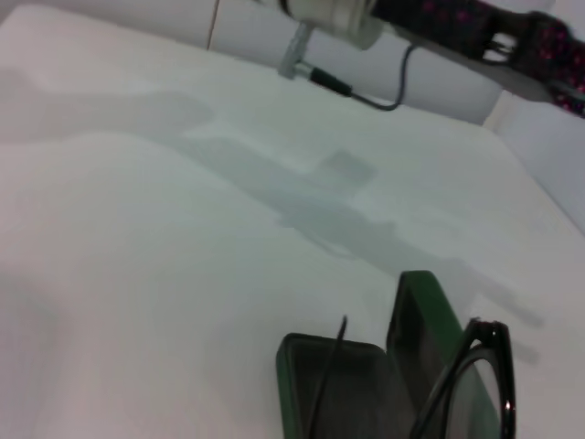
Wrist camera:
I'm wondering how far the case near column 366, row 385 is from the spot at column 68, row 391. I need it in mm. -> approximately 151 mm
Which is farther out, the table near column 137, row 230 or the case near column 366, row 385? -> the table
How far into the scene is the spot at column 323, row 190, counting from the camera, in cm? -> approximately 46.6 cm
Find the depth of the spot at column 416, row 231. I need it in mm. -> approximately 465 mm
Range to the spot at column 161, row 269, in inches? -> approximately 13.3 in
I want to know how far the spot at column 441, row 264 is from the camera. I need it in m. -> approximately 0.439 m
